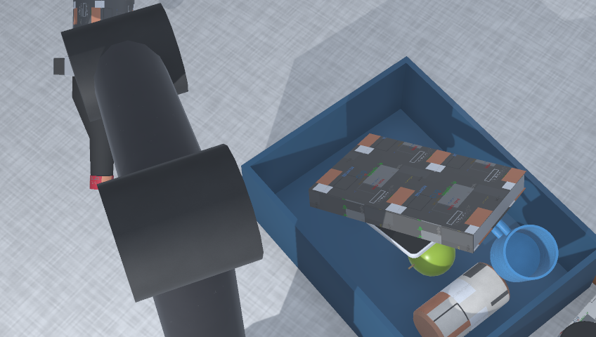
Input: How wide is the mug, so I know how far to open the claw?
Output: Approximately 0.09 metres.
Input: how far is it the can at pixel (462, 303) to the book at pixel (419, 191)
Output: Approximately 0.16 metres.
Input: How far off is the mug from whoever took this picture?
Output: Approximately 1.45 metres.
